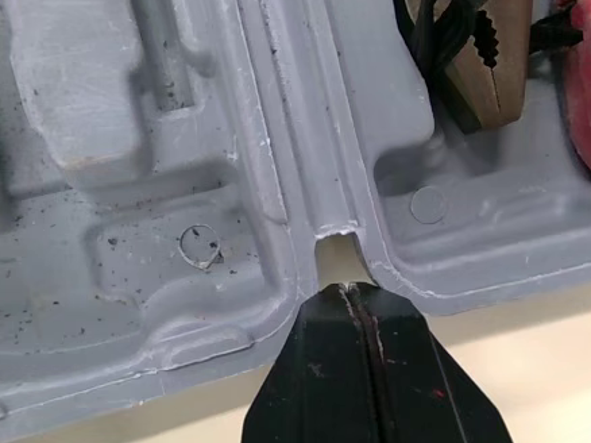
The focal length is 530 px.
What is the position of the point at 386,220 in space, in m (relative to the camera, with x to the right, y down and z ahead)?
(0.019, 0.000, 0.113)

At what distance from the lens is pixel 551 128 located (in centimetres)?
12.0

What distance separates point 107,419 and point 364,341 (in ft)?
0.220

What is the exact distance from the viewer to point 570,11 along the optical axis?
11.3 centimetres

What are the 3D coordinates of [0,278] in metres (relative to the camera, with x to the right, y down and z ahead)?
(-0.061, 0.012, 0.109)

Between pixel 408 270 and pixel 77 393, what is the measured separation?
0.067 metres

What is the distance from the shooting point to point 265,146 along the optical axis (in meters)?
0.101

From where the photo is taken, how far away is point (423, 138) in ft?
0.347

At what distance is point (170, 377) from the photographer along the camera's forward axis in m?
0.095

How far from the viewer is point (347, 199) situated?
0.102 meters

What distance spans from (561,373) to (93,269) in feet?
0.351

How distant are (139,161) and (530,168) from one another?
85mm

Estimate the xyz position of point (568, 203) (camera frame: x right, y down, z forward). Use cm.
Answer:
(6.1, -0.4, 11.8)

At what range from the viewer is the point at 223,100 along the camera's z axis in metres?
0.104

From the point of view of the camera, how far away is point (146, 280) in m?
0.111

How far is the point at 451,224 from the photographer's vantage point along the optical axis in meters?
0.116

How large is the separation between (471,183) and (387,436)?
0.075 metres
